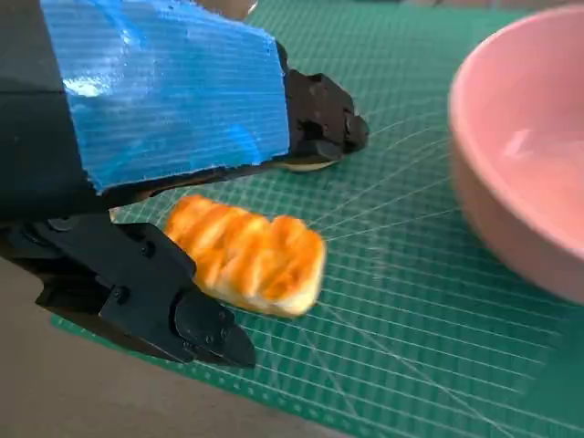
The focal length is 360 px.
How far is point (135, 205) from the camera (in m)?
0.29
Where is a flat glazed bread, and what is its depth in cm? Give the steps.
Location: (247, 255)
Opposite edges: (231, 303), (252, 213)
Size in the image = √((252 − 231)² + (303 − 213)²) = 92 px
Real size ≈ 5.8 cm
Depth = focal length × real size ÷ size in the image = 360 × 5.8 ÷ 92 = 22.7 cm
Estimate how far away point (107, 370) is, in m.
0.22
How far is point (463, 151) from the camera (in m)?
0.18
